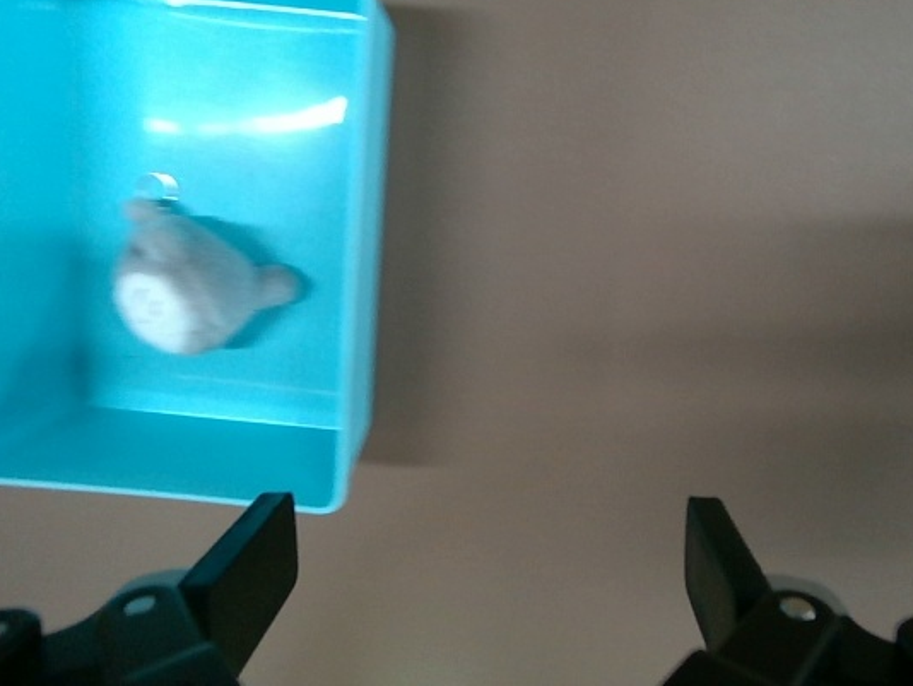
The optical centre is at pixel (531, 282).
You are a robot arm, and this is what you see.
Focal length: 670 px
where's the plush toy relative to the fingertips? xyz in centimetres, axes x right, y down, z forward
(-20.4, -5.7, 24.5)

